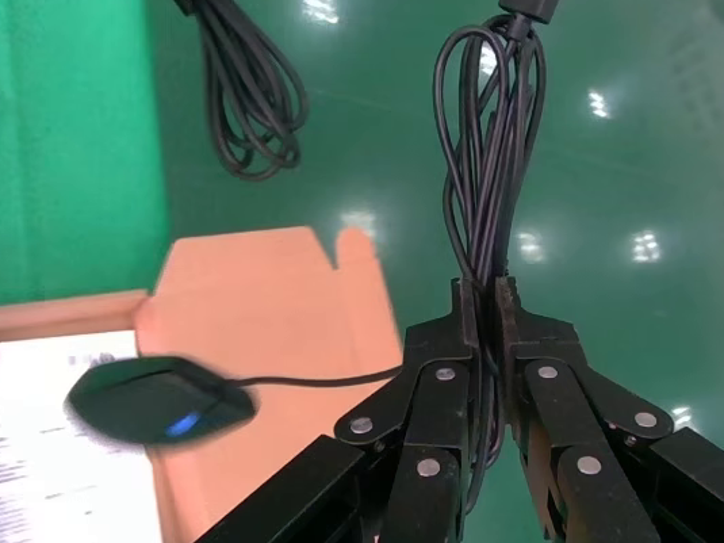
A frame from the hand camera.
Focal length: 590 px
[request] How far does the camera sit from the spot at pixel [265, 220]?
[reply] 26.4 inches.
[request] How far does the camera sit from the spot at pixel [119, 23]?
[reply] 25.6 inches.
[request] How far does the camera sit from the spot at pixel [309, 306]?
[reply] 22.0 inches.
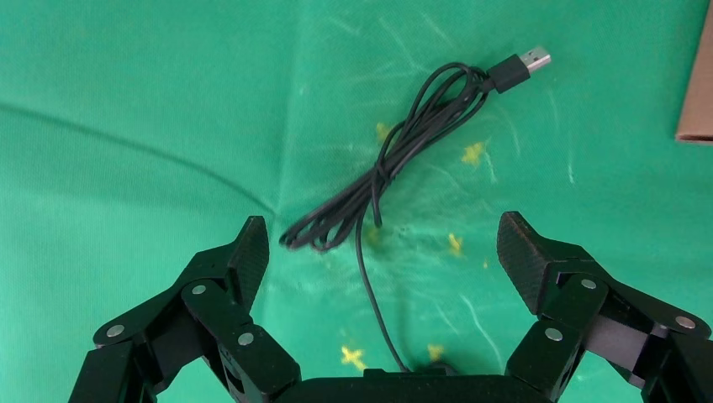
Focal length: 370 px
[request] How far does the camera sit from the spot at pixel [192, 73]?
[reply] 7.6 inches.
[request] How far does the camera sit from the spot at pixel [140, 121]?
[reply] 7.6 inches.
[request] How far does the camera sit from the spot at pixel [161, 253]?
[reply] 8.3 inches.
